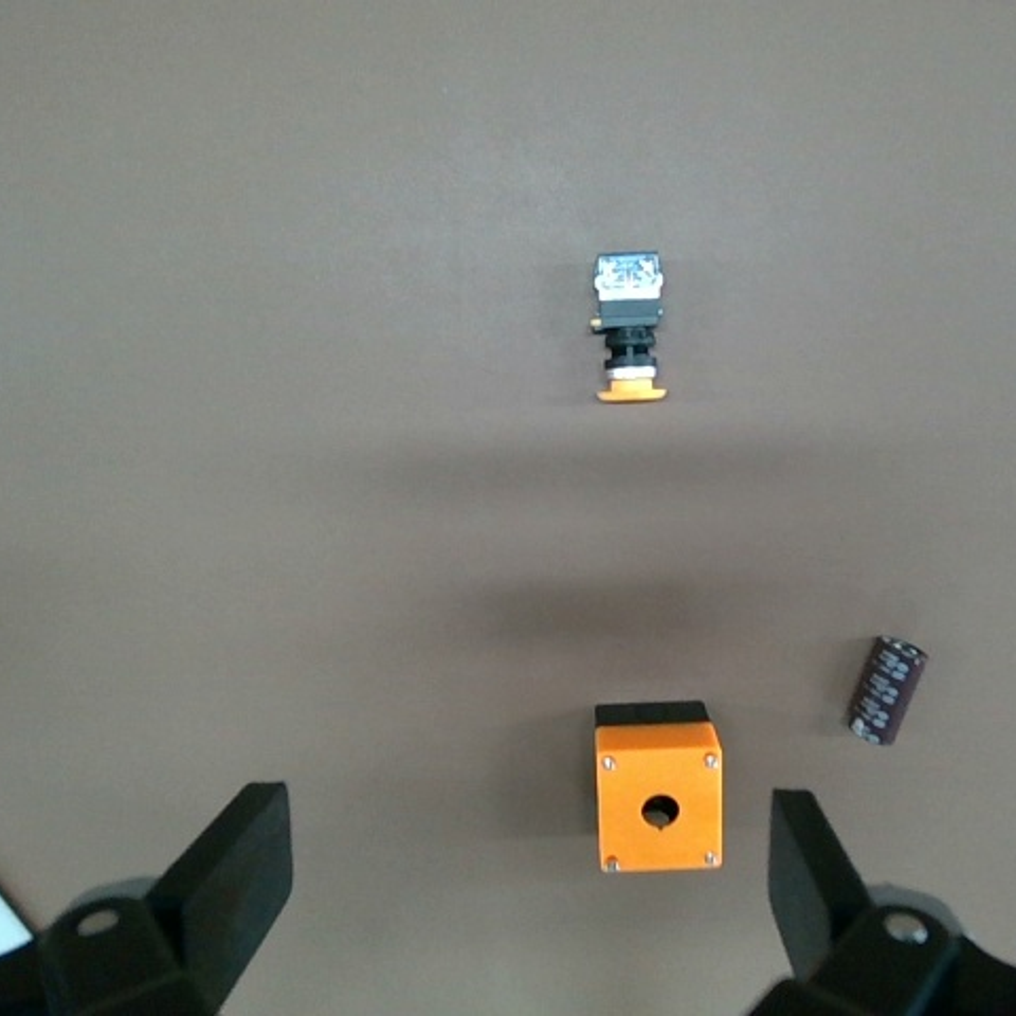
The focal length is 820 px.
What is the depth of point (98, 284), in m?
0.462
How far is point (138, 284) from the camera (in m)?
0.463
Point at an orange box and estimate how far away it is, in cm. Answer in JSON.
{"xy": [657, 790], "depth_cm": 47.0}
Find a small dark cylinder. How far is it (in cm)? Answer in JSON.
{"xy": [890, 688], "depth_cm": 50.0}
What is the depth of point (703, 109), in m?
0.448
